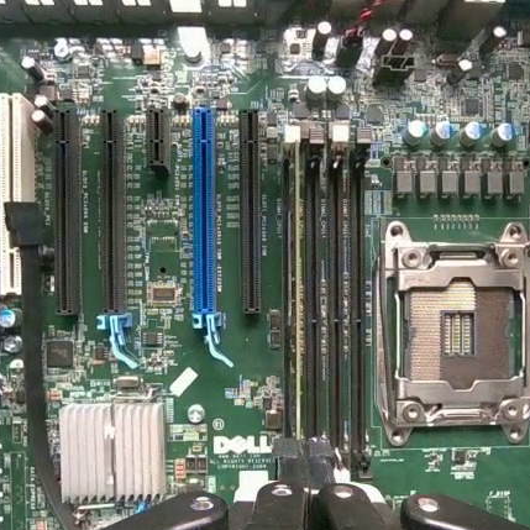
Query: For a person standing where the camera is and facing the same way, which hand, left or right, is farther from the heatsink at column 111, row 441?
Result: right
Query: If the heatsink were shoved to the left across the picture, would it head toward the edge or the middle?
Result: the edge
